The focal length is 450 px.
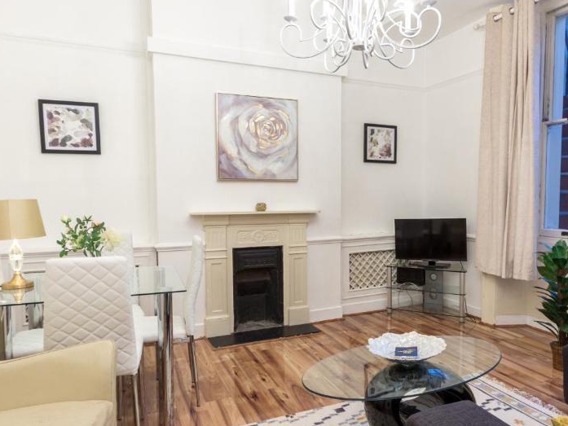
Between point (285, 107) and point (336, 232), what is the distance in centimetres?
134

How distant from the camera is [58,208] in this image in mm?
3879

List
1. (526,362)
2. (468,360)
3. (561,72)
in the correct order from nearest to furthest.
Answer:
(468,360)
(526,362)
(561,72)

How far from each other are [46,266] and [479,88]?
397 centimetres

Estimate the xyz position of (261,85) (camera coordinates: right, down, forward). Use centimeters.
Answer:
(-20, -119, 427)

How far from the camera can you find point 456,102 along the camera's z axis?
461 cm

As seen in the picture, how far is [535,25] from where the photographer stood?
3.57 meters

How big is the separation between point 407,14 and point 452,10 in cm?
215

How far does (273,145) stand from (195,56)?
1015 millimetres

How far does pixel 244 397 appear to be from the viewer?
285 cm

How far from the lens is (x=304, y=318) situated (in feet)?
14.4

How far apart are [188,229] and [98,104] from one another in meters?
1.27

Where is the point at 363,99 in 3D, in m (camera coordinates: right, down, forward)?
(0.86, -1.21, 4.77)

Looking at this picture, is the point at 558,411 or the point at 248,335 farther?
the point at 248,335

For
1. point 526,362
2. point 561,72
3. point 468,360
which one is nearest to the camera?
point 468,360

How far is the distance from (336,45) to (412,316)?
108 inches

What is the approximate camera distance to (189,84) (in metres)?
4.02

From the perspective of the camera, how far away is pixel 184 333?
2.97 meters

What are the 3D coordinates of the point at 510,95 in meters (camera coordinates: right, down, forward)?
(1.99, -1.03, 3.78)

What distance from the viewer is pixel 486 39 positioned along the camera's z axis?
401 centimetres

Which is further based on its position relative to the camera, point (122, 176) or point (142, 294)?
point (122, 176)

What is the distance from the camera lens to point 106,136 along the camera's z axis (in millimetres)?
3999
